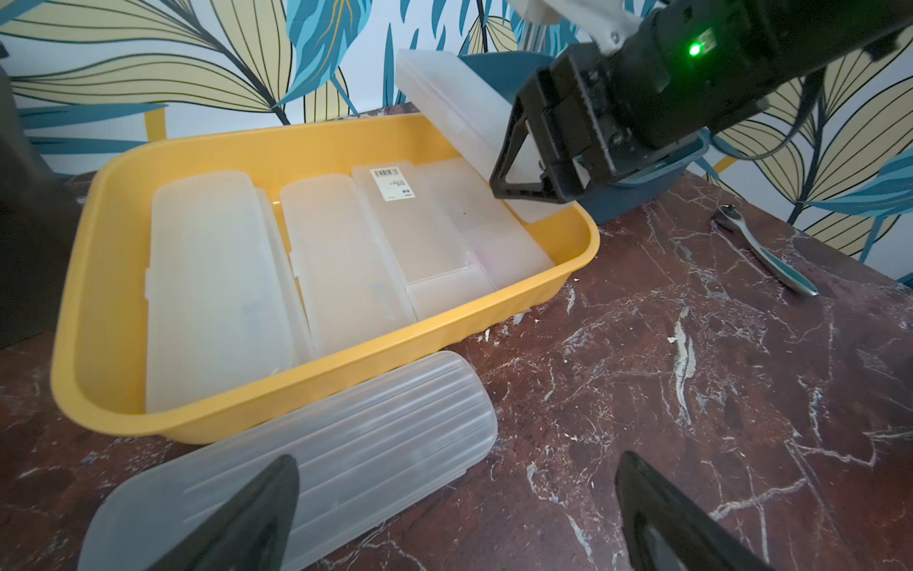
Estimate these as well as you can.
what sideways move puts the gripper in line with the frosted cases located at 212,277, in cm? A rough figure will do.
17 cm to the left, more or less.

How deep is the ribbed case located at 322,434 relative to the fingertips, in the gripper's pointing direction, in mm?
About 77 mm along the axis.

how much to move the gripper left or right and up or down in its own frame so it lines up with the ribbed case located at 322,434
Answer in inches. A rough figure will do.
You'd move 3 in to the left and 3 in down.

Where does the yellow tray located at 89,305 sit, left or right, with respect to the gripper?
Left, judging by the image.

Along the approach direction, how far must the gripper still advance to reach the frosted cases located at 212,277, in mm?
Around 137 mm forward.

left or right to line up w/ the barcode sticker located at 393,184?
Left!

